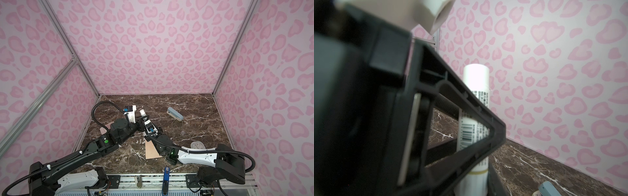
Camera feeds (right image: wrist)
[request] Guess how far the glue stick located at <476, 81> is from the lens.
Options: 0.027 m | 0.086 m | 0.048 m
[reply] 0.086 m
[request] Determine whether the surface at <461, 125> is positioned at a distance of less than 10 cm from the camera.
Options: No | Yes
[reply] Yes
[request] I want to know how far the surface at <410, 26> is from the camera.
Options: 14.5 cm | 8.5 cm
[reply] 8.5 cm
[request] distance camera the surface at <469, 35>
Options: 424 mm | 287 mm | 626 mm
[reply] 626 mm
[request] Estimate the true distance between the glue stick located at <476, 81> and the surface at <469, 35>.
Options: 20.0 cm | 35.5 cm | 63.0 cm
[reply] 63.0 cm
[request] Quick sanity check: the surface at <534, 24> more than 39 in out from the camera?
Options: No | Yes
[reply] No
